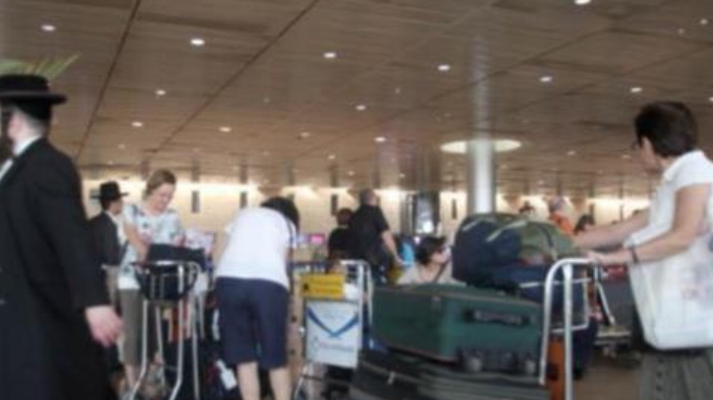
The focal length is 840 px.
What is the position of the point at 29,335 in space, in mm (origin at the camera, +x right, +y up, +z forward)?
(-1163, -480, 2889)

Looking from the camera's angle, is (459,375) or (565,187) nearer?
(459,375)

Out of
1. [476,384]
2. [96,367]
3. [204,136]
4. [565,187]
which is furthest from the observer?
[565,187]

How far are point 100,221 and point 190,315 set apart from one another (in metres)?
1.39

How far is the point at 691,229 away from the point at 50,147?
7.38ft

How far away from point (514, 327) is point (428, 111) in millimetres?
17101

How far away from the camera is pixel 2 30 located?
12312 millimetres

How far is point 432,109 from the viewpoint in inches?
760

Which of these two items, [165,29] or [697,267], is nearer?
[697,267]

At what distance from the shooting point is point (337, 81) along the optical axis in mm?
16120

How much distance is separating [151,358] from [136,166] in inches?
1007

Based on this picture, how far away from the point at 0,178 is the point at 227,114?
55.1 feet

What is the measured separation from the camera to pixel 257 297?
4.48 m

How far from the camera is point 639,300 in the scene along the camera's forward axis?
297 centimetres

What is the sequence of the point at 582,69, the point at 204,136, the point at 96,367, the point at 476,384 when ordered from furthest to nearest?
the point at 204,136
the point at 582,69
the point at 96,367
the point at 476,384

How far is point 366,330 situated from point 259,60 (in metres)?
9.43

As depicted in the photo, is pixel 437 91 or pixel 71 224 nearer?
pixel 71 224

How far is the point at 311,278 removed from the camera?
567 cm

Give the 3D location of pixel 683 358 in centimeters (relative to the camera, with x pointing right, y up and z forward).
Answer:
(115, -56, 298)

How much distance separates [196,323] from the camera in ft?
17.3

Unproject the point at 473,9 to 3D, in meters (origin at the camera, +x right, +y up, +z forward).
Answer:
(1.59, 2.61, 11.75)

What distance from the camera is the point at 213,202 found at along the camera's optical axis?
38040 mm

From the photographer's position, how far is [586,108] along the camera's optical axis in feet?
62.1
